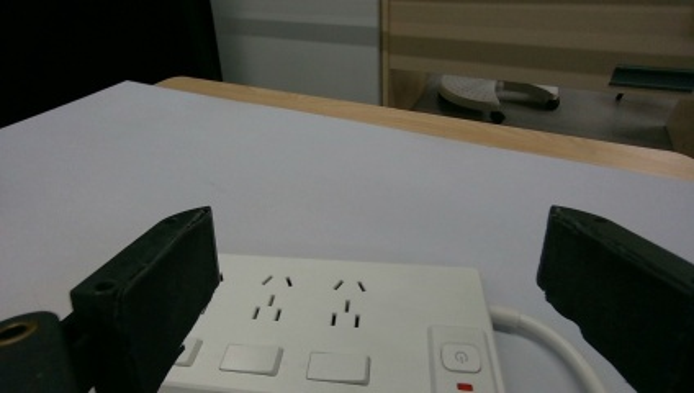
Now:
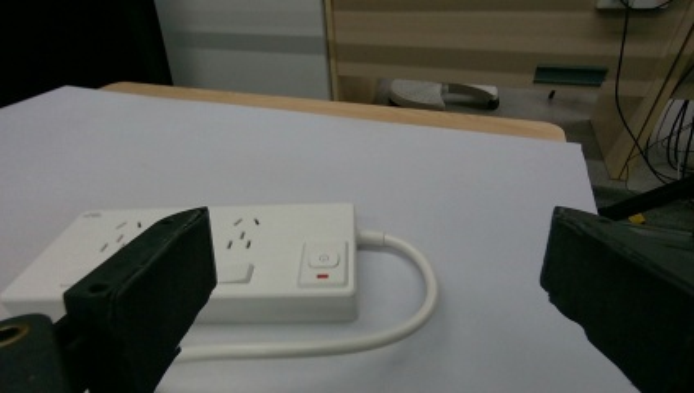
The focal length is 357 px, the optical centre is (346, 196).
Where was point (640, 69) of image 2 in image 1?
out of view
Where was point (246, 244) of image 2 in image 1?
[354, 321]
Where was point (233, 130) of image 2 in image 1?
[305, 144]
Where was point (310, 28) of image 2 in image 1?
[364, 18]
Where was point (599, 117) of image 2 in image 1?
[677, 124]
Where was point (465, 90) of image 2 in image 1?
[523, 88]
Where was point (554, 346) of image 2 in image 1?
out of view
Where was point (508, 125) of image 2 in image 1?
[626, 154]
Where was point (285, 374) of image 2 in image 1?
out of view
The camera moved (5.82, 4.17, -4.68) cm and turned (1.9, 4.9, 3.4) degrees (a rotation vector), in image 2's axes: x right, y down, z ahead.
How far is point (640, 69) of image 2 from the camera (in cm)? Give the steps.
Match in image 1: out of view, so can't triangulate
Depth by eye ≈ 114.3 cm
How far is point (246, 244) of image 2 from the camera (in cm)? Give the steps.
Match in image 1: (354, 321)
Lens distortion: small
Without the rotation = (354, 321) rotated by (-1.9, -4.9, -3.4) degrees = (331, 335)
Disparity in y = 335 - 244 = 91 px
Pixels from centre = 335 - 196 = 139 px
Depth = (focal length · move down - pixels from centre · move ahead) / disparity = (357 · 4.17 - 139 · (-4.68)) / 91 = (1488.69 - (-650.52)) / 91 = 2139.21 / 91 = 23.5 cm
